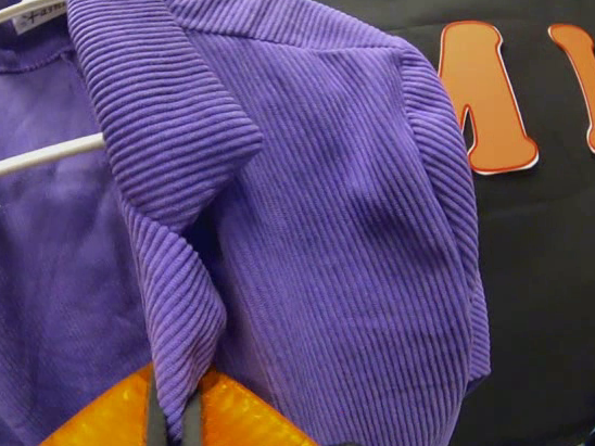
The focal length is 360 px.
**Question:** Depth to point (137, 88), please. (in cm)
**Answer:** 9.9

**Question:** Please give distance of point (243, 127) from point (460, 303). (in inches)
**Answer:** 4.7

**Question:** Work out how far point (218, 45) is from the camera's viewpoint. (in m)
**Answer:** 0.132

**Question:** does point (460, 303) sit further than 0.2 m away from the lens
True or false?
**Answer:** false

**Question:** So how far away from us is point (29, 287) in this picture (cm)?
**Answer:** 12.3

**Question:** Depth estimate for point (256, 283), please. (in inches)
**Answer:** 5.4

